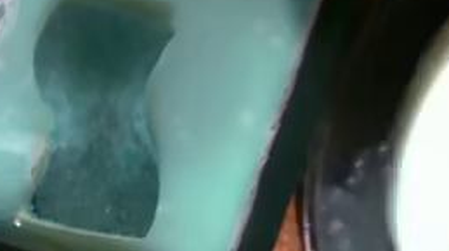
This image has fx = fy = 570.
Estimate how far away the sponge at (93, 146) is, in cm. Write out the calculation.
Physical size ~ 12.0 cm
Edge pixels: (86, 229), (106, 5)
Apparent size = sqrt((106 - 86)**2 + (229 - 5)**2) = 225 px
Depth = focal length * physical size / apparent size = 570 * 12.0 / 225 = 30.4 cm
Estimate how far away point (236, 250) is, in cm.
32.2
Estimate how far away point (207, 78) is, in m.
0.323
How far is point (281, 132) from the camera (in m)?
0.333
